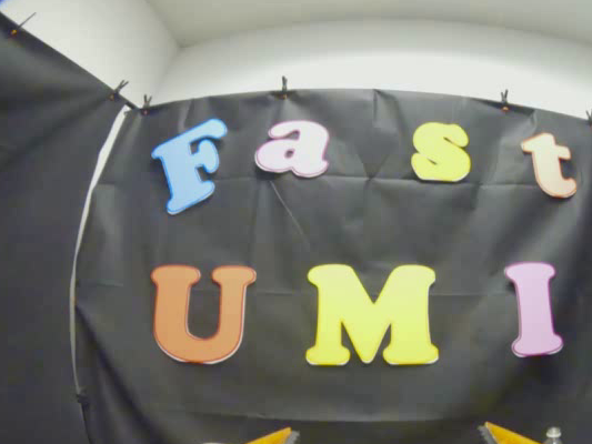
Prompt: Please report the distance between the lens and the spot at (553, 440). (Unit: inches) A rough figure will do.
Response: About 17 inches

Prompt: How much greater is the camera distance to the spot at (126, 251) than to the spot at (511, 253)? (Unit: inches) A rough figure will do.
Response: About 6 inches

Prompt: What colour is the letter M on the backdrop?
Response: Yellow

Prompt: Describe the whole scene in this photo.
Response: Large colourful letters reading "Fast UMI" are arranged in two rows on a black, slightly wrinkled cloth backdrop held up by clips. White wall and ceiling show above the cloth. Two orange-yellow gripper tips poke in at the bottom edge, with a small silvery object near the right one.

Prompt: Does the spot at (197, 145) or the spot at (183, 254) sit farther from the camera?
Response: The spot at (197, 145)

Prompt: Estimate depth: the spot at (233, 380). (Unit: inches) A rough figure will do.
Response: About 34 inches

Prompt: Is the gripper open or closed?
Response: Open

